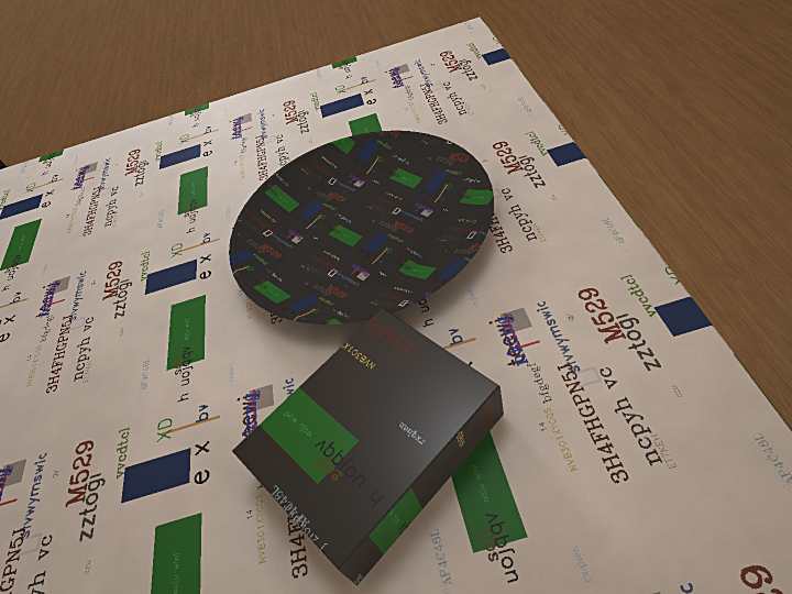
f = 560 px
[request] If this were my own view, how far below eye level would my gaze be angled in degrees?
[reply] 50
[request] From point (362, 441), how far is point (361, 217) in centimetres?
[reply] 20.8
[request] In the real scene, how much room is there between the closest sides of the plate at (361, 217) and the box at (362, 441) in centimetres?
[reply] 0.5
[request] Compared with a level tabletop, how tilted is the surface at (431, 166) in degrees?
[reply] 21
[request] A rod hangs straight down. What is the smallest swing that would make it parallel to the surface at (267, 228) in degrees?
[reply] 69
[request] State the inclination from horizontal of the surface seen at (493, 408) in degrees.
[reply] 90
